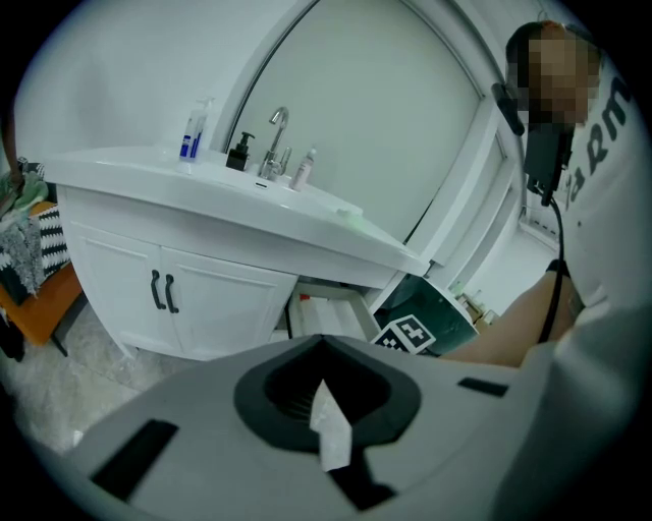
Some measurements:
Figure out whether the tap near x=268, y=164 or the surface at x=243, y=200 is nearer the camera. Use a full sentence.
In this photo, of the surface at x=243, y=200 and the tap near x=268, y=164, the one closer to the camera is the surface at x=243, y=200.
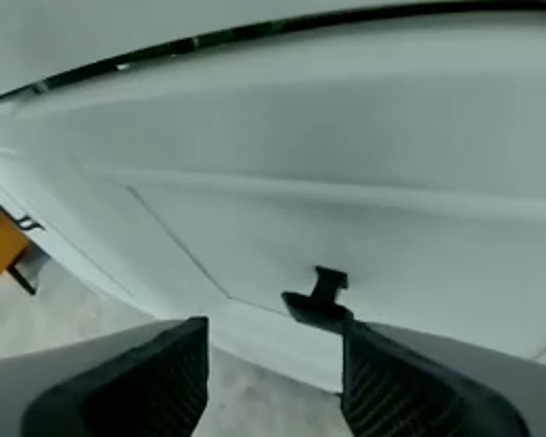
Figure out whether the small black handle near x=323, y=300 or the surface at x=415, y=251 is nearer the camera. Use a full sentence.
In this photo, of the surface at x=415, y=251 and the small black handle near x=323, y=300, the one closer to the camera is the surface at x=415, y=251.
